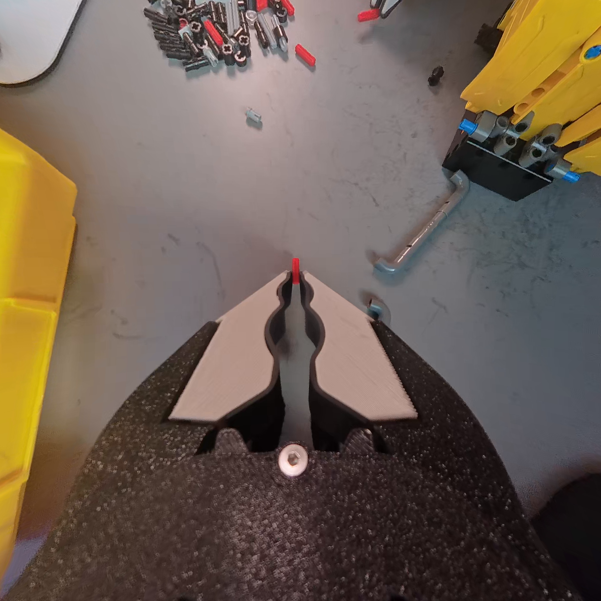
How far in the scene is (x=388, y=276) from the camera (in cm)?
16.3

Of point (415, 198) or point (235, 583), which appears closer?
point (235, 583)

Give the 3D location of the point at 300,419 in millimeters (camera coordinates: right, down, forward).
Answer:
(0, 72, 152)

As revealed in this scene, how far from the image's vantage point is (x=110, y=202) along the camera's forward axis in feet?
0.510

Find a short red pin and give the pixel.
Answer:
(295,268)

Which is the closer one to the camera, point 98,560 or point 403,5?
point 98,560

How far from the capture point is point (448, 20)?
182 mm

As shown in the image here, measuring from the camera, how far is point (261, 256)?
0.522 feet

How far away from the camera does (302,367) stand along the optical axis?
0.154 meters

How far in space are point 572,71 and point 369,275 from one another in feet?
0.388

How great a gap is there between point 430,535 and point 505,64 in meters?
0.175

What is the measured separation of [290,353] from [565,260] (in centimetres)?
19.5

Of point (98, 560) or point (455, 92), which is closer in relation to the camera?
point (98, 560)

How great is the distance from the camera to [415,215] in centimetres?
16.8

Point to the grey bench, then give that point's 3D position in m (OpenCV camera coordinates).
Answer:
(201,169), at (-0.063, -0.084, 0.161)

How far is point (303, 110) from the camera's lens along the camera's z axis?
16.9cm

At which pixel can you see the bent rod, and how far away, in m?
(426, 227), 0.162 m

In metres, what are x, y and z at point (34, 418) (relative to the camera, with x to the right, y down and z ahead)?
(-0.121, 0.054, 0.115)

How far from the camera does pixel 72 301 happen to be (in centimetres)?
14.9

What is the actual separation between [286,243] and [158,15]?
0.169 meters
